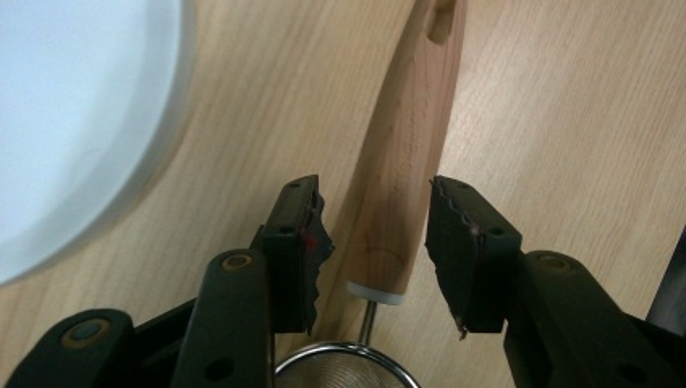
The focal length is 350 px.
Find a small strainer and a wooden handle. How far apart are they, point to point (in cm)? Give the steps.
Small strainer: pixel (332, 364), depth ≈ 13.3 cm
Wooden handle: pixel (408, 125), depth ≈ 12.3 cm
Gap in the image plane ≈ 9.3 cm
Depth gap = 13.3 - 12.3 = 1.0 cm
Total distance = √(gap in the image plane² + depth gap²) = √(9.3² + 1.0²) = 9.4 cm
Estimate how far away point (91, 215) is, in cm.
12.4
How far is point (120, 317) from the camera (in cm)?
5.9
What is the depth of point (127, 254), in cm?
13.6
